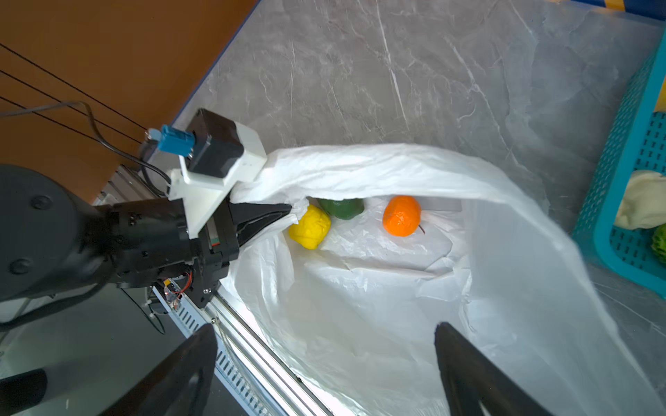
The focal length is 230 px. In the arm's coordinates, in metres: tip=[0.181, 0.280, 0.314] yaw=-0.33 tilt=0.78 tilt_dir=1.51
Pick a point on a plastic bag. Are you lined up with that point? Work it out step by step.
Plastic bag: at (360, 288)
Spot straight below the gripper: (374, 293)
Offset right in the picture ≈ -0.021 m
Offset up in the picture ≈ 0.006 m
Picture right, in the arm's axes = (cos(yaw), sin(yaw)) = (cos(-0.33), sin(-0.33)) = (0.946, -0.324)
Picture up, in the arm's axes = (-sin(yaw), cos(yaw)) = (0.324, 0.946)
Move = offset right × picture right + offset up × picture up = -0.021 × (0.946, -0.324) + 0.006 × (0.324, 0.946) = (-0.018, 0.012) m
Goal = tip + move = (0.181, 0.280) + (-0.018, 0.012) = (0.163, 0.292) m
Distance to move = √((-0.018)² + 0.012²) = 0.022 m
Lined up (within 0.02 m)? 0.022 ≥ 0.02, so no
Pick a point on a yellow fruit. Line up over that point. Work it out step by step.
Yellow fruit: at (309, 226)
Spot straight below the gripper: (374, 293)
Offset right in the picture ≈ -0.095 m
Offset up in the picture ≈ 0.094 m
Picture right, in the arm's axes = (cos(yaw), sin(yaw)) = (cos(-0.33), sin(-0.33)) = (0.946, -0.324)
Picture up, in the arm's axes = (-sin(yaw), cos(yaw)) = (0.324, 0.946)
Move = offset right × picture right + offset up × picture up = -0.095 × (0.946, -0.324) + 0.094 × (0.324, 0.946) = (-0.059, 0.120) m
Goal = tip + move = (0.181, 0.280) + (-0.059, 0.120) = (0.122, 0.400) m
Distance to move = √((-0.059)² + 0.120²) = 0.134 m
Lined up before moving (within 0.02 m)? 0.134 ≥ 0.02, so no
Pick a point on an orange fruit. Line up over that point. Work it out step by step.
Orange fruit: at (401, 215)
Spot straight below the gripper: (374, 293)
Offset right in the picture ≈ 0.048 m
Offset up in the picture ≈ 0.107 m
Picture right, in the arm's axes = (cos(yaw), sin(yaw)) = (cos(-0.33), sin(-0.33)) = (0.946, -0.324)
Picture up, in the arm's axes = (-sin(yaw), cos(yaw)) = (0.324, 0.946)
Move = offset right × picture right + offset up × picture up = 0.048 × (0.946, -0.324) + 0.107 × (0.324, 0.946) = (0.080, 0.086) m
Goal = tip + move = (0.181, 0.280) + (0.080, 0.086) = (0.261, 0.366) m
Distance to move = √(0.080² + 0.086²) = 0.117 m
Lined up before moving (within 0.02 m)? 0.117 ≥ 0.02, so no
